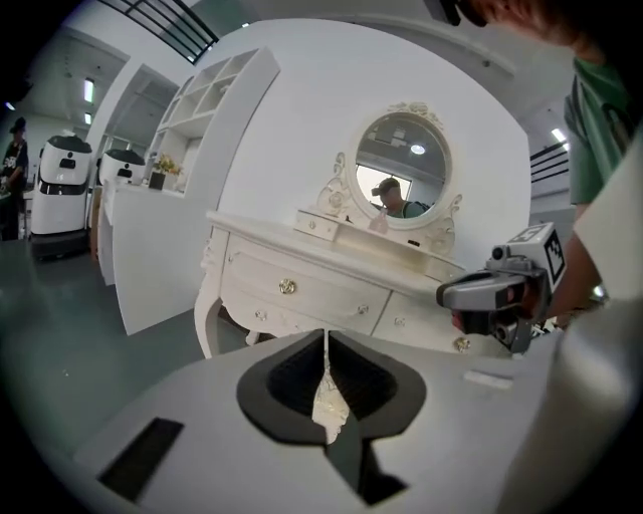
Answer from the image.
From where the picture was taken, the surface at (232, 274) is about 343 millimetres away.
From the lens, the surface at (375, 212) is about 626 millimetres away.
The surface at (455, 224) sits 580 millimetres from the camera.
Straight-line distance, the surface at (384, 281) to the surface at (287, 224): 587 millimetres.
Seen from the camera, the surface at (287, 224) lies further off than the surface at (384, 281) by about 458 millimetres.
